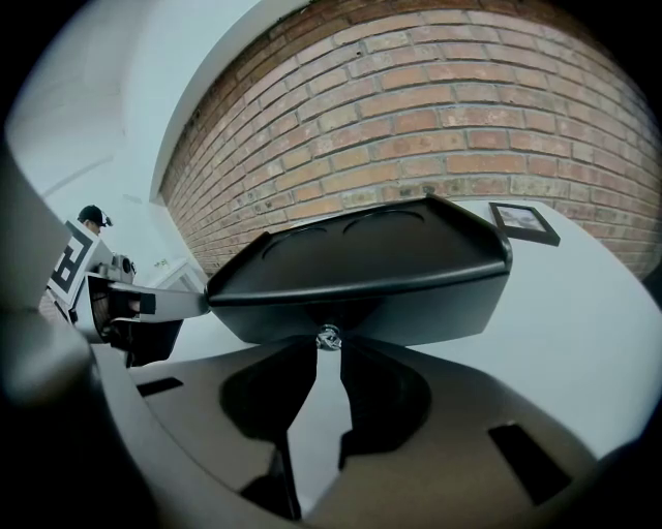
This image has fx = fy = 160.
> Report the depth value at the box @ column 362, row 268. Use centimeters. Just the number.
11.2
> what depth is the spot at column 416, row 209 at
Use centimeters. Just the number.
15.2
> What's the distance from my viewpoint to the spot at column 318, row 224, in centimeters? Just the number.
19.8
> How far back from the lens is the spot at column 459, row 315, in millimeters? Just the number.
98
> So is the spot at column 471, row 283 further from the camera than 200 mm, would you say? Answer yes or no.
no
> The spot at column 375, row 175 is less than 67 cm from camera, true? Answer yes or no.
yes
